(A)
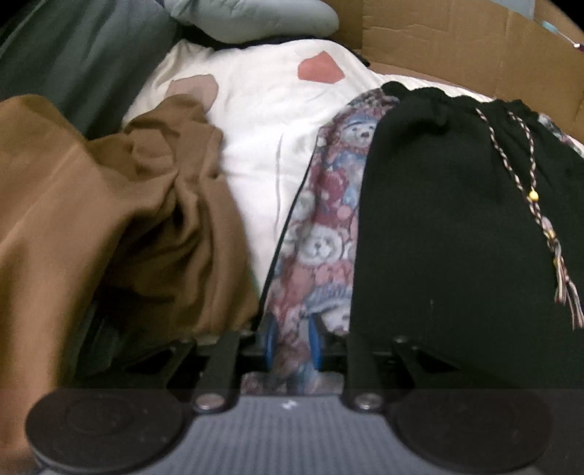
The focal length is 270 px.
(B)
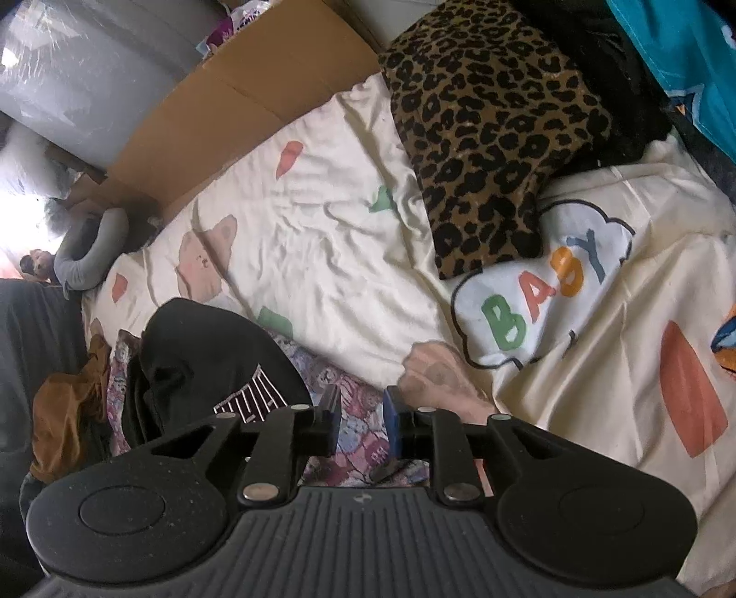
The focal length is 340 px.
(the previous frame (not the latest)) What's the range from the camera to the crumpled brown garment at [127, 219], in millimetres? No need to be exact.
96 mm
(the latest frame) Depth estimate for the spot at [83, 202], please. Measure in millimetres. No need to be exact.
727 mm
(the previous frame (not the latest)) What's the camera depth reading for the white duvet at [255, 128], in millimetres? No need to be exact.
257 mm
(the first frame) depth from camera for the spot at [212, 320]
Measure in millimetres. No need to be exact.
133 mm
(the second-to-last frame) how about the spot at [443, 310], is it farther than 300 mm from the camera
no
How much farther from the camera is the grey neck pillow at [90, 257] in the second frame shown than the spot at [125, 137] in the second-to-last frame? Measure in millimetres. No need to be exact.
487 mm
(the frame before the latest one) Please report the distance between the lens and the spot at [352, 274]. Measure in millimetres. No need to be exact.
178 mm
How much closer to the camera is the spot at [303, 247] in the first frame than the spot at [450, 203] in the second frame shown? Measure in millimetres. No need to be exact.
97 mm
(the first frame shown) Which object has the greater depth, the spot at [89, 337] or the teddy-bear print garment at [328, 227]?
the teddy-bear print garment at [328, 227]
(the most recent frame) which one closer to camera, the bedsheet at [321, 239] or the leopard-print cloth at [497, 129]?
the leopard-print cloth
